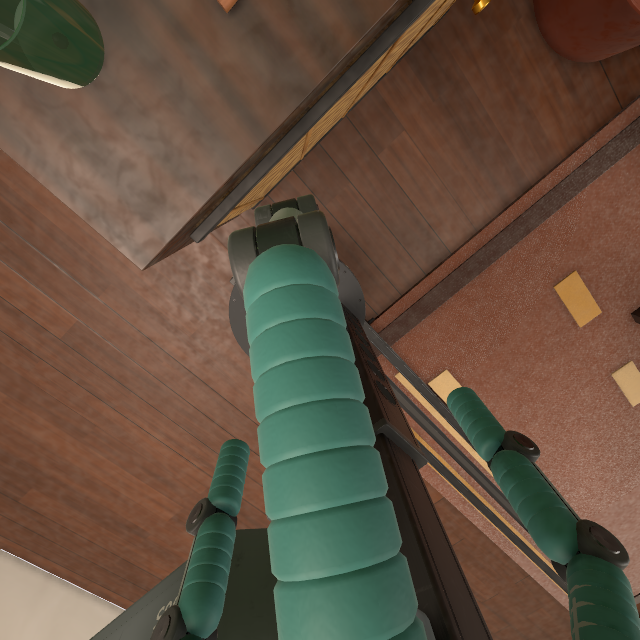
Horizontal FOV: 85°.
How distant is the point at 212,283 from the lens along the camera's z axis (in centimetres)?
130.5

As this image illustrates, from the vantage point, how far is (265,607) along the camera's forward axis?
0.205 m

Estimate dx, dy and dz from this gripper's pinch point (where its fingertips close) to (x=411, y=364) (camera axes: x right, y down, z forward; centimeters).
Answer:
(37.7, 16.2, 128.7)

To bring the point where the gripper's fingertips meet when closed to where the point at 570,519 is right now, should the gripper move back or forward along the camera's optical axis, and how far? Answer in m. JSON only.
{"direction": "back", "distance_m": 0.058}

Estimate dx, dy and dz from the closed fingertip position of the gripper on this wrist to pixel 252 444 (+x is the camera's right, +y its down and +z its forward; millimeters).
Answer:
(-313, 541, 1410)

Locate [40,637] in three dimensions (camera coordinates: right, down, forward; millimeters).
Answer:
(-1287, 1462, 1606)

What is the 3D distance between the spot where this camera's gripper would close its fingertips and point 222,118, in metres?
0.339

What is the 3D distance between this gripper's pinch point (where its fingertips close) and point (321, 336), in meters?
0.128

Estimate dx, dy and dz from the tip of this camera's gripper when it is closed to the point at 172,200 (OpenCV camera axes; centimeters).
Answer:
(-17.8, -16.4, 23.3)

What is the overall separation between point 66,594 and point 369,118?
102.52 inches

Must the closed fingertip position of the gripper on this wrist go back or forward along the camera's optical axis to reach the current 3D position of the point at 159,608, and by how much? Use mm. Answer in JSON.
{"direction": "forward", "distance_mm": 60}

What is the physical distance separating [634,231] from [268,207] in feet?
5.713

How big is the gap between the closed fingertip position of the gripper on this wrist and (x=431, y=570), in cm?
29.2

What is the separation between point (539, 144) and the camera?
120.9 centimetres

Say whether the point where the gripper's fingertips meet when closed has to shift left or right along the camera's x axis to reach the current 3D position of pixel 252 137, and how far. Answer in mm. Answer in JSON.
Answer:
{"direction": "left", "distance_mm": 82}

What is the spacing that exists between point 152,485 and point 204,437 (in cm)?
37.5

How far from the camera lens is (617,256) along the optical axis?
135.1 centimetres

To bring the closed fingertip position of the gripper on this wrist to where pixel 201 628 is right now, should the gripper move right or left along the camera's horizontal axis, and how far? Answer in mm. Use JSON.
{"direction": "left", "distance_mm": 46}

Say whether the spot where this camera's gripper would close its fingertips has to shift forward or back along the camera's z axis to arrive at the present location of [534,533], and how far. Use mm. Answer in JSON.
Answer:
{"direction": "back", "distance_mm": 55}

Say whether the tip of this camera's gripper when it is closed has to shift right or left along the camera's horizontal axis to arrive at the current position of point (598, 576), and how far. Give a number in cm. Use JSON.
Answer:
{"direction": "right", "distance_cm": 7.4}
